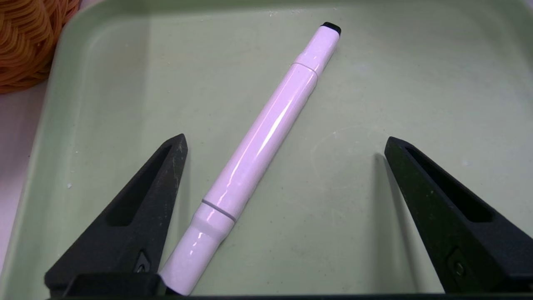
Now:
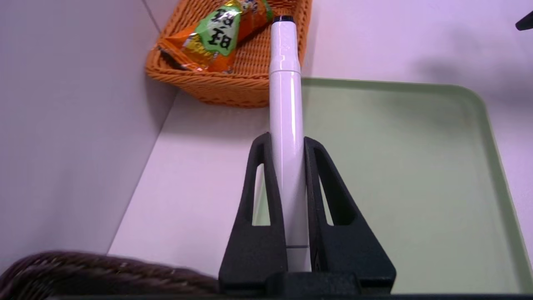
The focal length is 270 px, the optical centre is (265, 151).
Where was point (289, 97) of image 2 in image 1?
moved
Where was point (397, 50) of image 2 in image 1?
out of view
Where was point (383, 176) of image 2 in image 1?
[368, 221]
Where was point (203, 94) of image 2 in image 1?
out of view
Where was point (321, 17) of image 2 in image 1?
out of view
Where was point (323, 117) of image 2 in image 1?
[192, 89]
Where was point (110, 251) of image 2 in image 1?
out of view
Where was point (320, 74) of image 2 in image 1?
out of view
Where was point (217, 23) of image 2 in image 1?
out of view
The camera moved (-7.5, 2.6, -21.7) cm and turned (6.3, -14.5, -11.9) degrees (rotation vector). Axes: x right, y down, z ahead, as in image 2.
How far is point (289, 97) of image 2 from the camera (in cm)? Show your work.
In image 1: it moved, so can't triangulate
Estimated depth ≈ 10.8 cm
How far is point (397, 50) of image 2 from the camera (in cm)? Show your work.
In image 1: out of view, so can't triangulate
Estimated depth ≈ 42.2 cm
